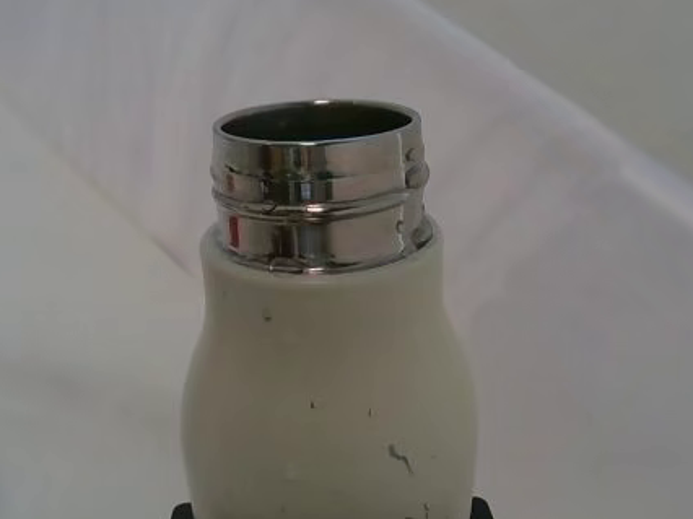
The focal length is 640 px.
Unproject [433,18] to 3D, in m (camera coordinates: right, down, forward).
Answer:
(0.064, -0.178, 0.495)

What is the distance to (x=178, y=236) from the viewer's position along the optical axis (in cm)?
59.8

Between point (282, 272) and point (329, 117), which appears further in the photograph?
point (329, 117)

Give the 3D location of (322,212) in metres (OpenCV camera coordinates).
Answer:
(-0.004, -0.008, 0.108)

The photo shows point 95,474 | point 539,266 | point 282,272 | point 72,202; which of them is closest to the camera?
point 282,272

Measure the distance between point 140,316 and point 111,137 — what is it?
0.698 feet

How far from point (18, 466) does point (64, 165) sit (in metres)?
0.400

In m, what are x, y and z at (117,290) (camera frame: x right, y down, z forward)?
(-0.186, 0.025, 0.509)

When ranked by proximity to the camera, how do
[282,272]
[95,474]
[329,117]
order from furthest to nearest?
[95,474] → [329,117] → [282,272]

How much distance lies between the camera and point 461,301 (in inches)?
19.29

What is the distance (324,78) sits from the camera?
52.3 cm

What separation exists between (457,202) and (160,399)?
0.258m

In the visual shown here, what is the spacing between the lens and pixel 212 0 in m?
0.557

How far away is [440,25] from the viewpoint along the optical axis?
49.3 cm

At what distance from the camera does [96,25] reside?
60.9cm

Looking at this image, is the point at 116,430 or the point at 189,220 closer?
the point at 116,430

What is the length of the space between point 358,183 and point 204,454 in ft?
0.213

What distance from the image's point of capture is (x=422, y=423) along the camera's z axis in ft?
0.401

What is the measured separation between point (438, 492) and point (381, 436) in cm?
2.2

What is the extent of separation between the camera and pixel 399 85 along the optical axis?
1.639ft

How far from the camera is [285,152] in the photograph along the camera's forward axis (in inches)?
4.20

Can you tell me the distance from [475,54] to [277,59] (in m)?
0.161

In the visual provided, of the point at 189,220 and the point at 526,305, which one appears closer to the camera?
the point at 526,305
